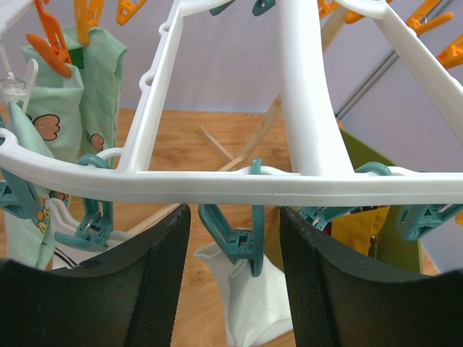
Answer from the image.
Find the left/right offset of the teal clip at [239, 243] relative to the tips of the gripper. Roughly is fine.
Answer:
3 mm to the right
